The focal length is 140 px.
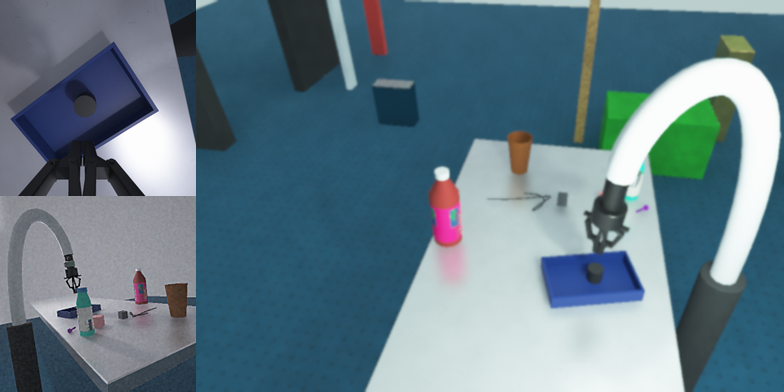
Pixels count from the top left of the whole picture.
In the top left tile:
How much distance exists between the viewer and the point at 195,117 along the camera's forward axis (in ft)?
3.247

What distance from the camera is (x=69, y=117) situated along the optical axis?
0.235 metres

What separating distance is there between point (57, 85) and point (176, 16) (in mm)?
950

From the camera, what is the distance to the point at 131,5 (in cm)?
20.7

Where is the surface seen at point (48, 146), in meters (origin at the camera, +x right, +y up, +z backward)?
(-0.088, -0.087, -0.240)

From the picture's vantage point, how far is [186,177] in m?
0.268

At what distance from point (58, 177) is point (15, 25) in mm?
223

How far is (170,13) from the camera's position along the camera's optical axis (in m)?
0.853

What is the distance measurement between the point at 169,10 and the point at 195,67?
0.377m

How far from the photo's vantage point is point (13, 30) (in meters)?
0.206

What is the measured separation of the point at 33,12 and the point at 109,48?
129mm

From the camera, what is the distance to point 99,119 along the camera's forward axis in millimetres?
238

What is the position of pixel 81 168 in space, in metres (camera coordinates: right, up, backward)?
(-0.032, -0.132, -0.259)

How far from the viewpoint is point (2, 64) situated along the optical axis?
216 mm

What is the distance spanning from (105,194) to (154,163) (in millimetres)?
112

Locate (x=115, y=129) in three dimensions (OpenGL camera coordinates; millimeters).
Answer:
(28, -50, -227)

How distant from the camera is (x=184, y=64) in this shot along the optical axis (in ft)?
3.006
